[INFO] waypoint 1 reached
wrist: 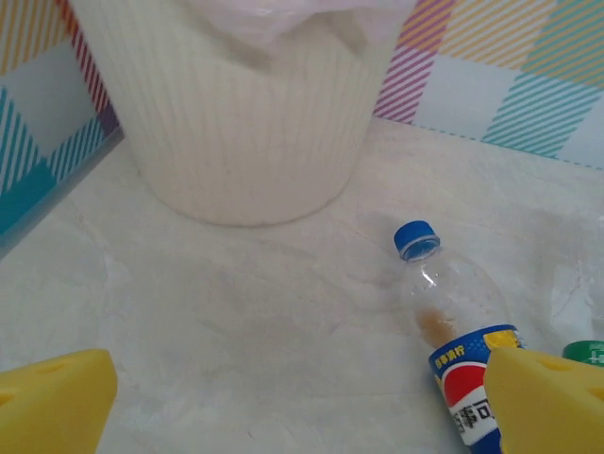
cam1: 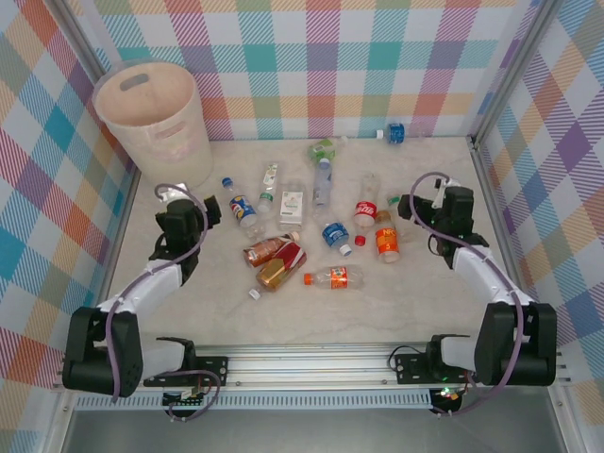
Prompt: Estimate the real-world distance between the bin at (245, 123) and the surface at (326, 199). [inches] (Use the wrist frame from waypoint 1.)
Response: approx. 5.0 inches

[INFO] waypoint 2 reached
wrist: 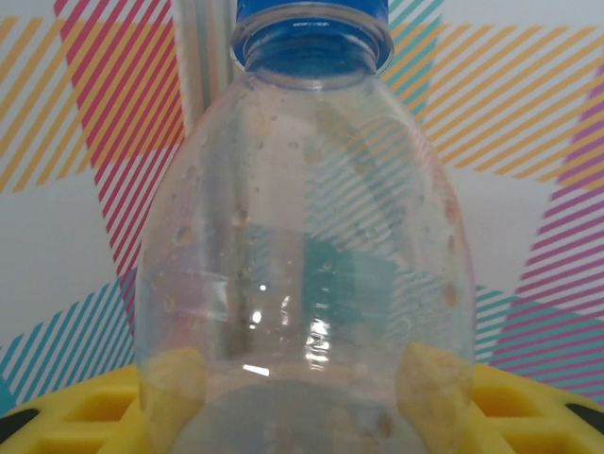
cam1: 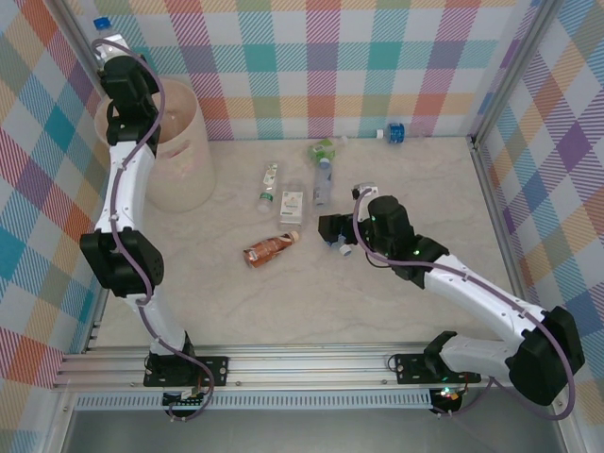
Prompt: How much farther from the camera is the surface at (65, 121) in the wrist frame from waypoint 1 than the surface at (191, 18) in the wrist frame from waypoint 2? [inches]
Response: 4.5 inches

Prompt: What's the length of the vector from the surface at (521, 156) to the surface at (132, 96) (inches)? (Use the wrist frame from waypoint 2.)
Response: approx. 10.3 inches

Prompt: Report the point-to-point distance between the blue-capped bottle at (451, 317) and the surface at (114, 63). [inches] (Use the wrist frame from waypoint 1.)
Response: approx. 10.7 inches

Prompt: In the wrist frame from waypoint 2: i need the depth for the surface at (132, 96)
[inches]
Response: approx. 10.0 inches

